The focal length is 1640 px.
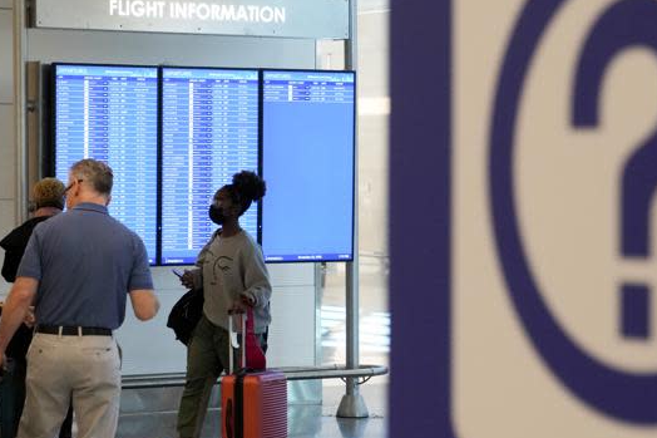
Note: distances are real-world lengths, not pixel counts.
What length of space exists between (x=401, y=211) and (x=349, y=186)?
8.95 metres

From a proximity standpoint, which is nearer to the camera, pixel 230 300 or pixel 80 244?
pixel 80 244

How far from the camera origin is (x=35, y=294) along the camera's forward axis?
6101 mm

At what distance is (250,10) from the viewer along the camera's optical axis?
10.1m

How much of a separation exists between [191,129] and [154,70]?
1.40 ft

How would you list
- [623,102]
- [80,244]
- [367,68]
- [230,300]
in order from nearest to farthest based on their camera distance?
[623,102] < [80,244] < [230,300] < [367,68]

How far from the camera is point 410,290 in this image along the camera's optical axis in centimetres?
99

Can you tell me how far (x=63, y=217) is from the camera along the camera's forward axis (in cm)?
616

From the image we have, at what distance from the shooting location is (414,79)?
976mm

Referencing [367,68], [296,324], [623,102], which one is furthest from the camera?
[367,68]

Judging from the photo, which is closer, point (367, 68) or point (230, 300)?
point (230, 300)

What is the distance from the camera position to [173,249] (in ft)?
31.8

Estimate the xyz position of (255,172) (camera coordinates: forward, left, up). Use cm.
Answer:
(981, 44, 28)

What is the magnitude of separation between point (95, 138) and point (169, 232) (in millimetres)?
703

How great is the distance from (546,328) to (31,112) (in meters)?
9.15

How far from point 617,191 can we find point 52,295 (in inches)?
212

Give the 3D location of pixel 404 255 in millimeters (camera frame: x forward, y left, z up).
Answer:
(990, -46, -22)

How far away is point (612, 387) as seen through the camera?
33.2 inches

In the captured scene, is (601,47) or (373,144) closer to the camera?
(601,47)

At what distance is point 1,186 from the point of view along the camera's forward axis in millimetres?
10368

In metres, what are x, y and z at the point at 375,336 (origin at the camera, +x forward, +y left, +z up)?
(15.74, -0.45, -1.13)

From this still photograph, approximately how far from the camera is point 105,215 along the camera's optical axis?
6230 millimetres

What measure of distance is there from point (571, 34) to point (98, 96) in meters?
8.95
